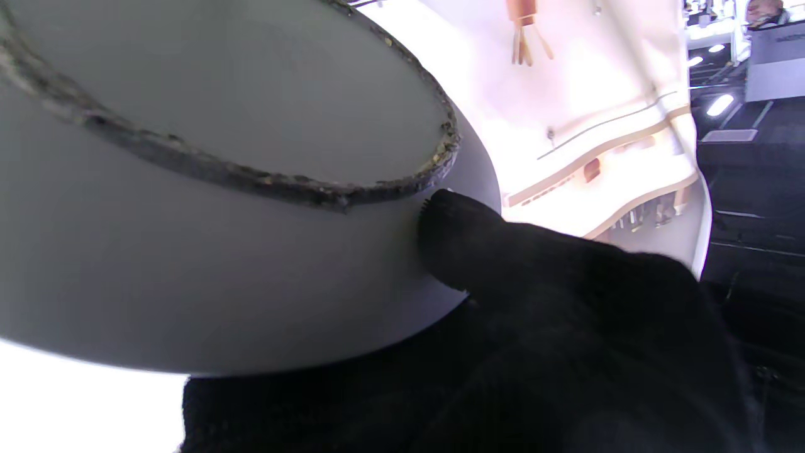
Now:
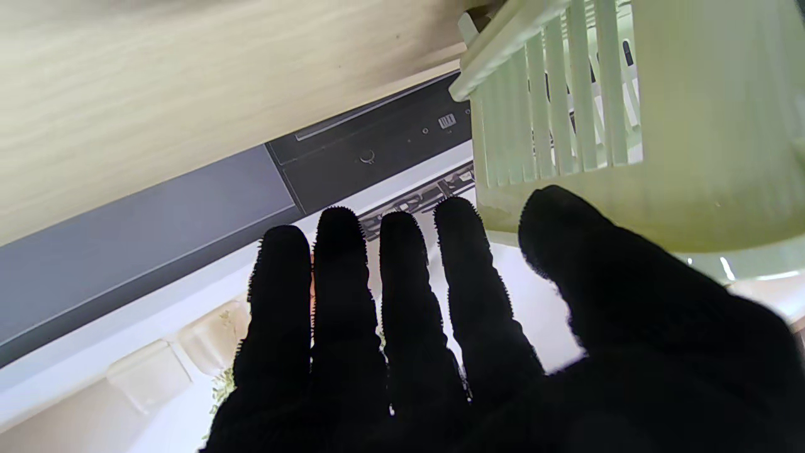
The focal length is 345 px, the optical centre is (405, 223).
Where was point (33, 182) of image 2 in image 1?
out of view
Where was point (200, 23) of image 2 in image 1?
out of view
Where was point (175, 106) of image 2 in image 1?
out of view
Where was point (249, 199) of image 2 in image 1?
out of view
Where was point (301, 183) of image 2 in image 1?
out of view
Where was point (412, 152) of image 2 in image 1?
out of view
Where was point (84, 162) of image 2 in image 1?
out of view
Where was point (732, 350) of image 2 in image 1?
on the gripper
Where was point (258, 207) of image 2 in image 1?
out of view
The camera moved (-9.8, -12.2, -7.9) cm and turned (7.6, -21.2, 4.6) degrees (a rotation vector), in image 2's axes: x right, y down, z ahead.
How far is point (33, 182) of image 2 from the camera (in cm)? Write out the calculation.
Same point in image 1: out of view, so can't triangulate
Depth ≈ 27.0 cm
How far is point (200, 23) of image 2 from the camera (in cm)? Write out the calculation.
Same point in image 1: out of view, so can't triangulate
Depth ≈ 17.8 cm
